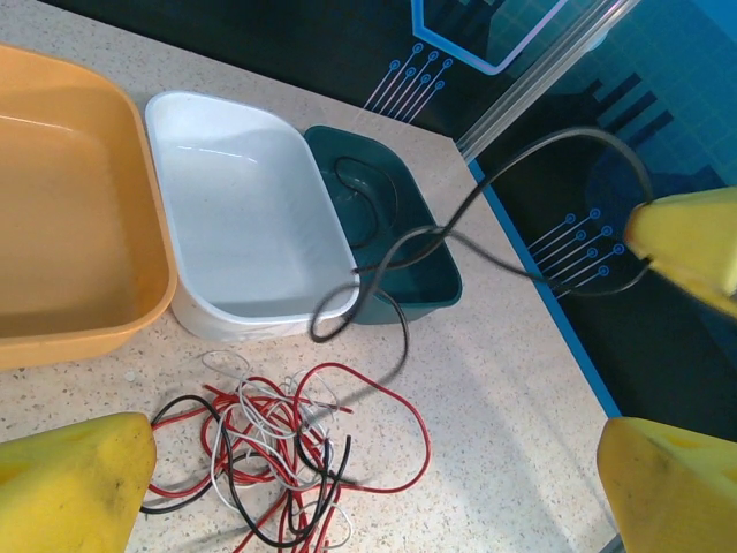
1. Distance of the spot at column 472, row 514 from the lens?
Roughly 43.2 cm.
2. Please report the distance between the lens and the spot at column 123, row 525.
That's 8.5 cm.
3. Which object has the greater depth, the spot at column 268, row 491 or the spot at column 692, row 441?
The spot at column 268, row 491 is farther.
4. Compute the depth of the spot at column 400, row 459 in camera coordinates.
Estimated at 41.7 cm.
5. What's the depth to the spot at column 30, row 419?
I'd estimate 27.3 cm.
6. Does the spot at column 245, row 325 lie beyond 20 cm of the camera?
yes
7. How long would a straight line from the spot at column 400, row 459 to the spot at column 245, row 325 be?
Just about 20.1 cm.
